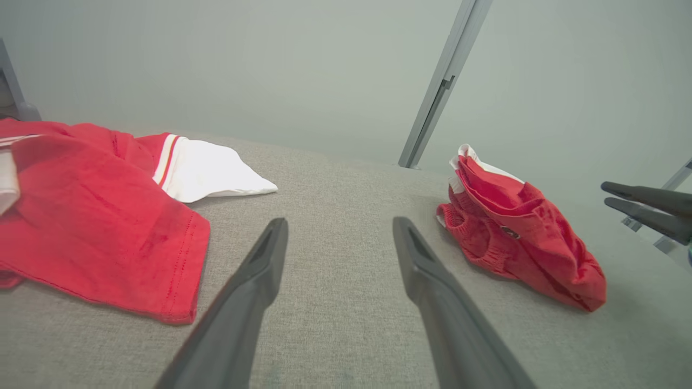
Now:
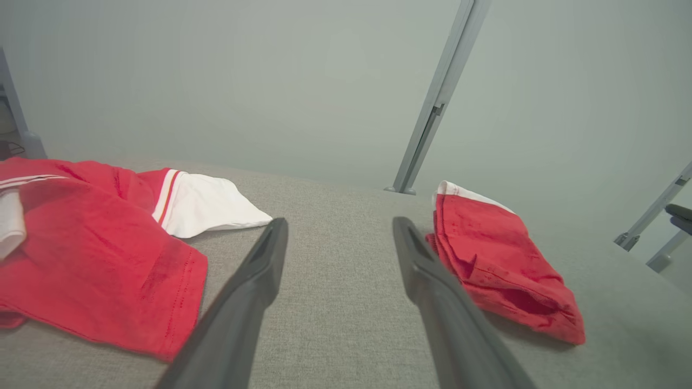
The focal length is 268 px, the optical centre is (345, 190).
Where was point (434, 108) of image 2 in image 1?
[444, 81]
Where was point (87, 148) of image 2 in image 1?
[87, 118]
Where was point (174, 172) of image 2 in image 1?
[174, 136]
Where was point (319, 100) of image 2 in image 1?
[324, 70]
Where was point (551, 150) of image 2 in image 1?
[562, 128]
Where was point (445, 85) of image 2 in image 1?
[456, 56]
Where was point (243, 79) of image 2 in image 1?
[245, 46]
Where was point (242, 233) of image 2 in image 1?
[245, 200]
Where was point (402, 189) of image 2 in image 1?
[409, 164]
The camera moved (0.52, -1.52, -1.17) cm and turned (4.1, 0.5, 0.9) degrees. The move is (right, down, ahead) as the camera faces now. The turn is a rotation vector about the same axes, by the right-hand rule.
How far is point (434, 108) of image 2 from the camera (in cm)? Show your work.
In image 1: (444, 81)
Lens distortion: small
Without the rotation = (444, 81) rotated by (-4.1, -0.5, -0.9) degrees = (437, 102)
Parallax in y = 102 - 108 = -6 px, too small to triangulate
Estimated depth ≈ 70.6 cm
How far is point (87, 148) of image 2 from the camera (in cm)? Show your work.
In image 1: (87, 118)
Lens distortion: too large to triangulate
Estimated depth ≈ 63.3 cm
